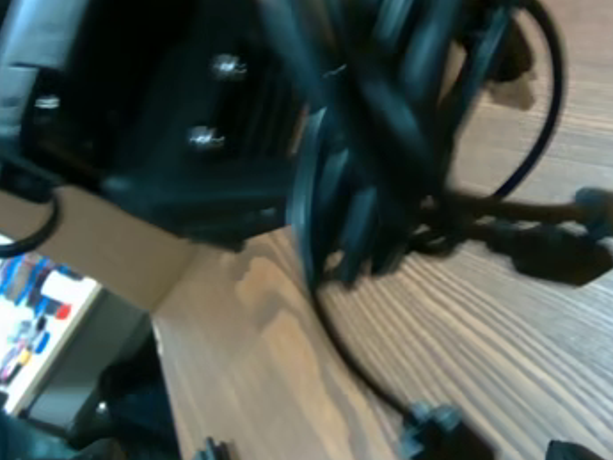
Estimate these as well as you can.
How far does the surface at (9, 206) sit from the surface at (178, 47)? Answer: 0.667 m
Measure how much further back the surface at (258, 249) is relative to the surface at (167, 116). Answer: 0.519 m
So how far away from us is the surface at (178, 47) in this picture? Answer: 0.159 m
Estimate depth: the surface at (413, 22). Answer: 0.095 m
